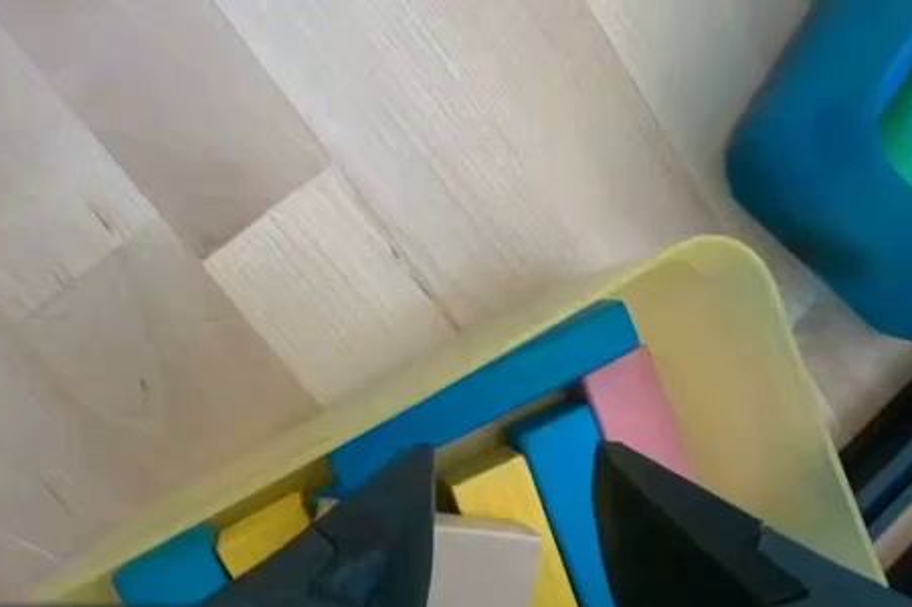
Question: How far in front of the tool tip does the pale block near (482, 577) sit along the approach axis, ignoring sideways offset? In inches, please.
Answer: 2.1in

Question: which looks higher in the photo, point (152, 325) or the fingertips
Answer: point (152, 325)

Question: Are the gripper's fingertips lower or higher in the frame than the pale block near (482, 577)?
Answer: higher

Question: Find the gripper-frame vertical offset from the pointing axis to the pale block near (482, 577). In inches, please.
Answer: down by 2.5in

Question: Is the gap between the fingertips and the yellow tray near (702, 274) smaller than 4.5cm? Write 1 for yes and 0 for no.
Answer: 0

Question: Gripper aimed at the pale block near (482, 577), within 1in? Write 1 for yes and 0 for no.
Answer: 0

